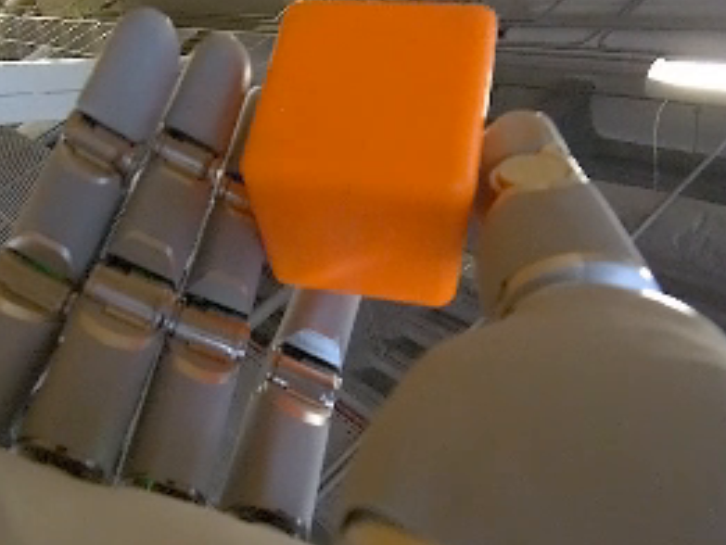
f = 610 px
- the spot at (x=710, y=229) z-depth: 8.8 feet
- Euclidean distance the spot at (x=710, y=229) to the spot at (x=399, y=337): 6.0 feet
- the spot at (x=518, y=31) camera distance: 15.7 feet
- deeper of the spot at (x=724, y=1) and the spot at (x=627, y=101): the spot at (x=627, y=101)
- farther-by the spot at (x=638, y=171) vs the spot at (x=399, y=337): 2.4 feet
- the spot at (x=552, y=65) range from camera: 15.1 feet
